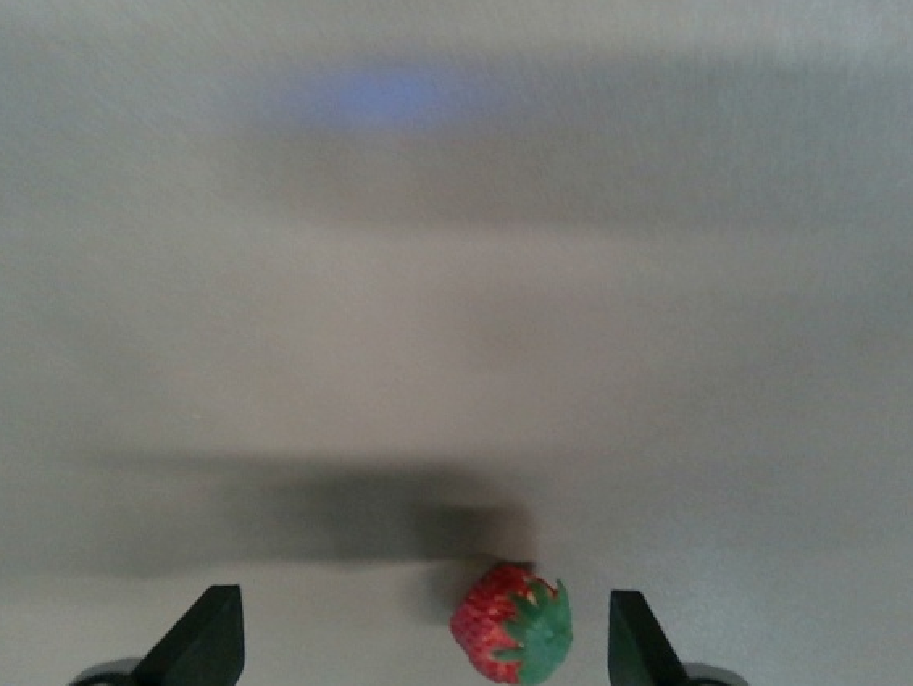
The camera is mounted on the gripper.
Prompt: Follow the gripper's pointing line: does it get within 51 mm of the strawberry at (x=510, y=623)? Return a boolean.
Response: true

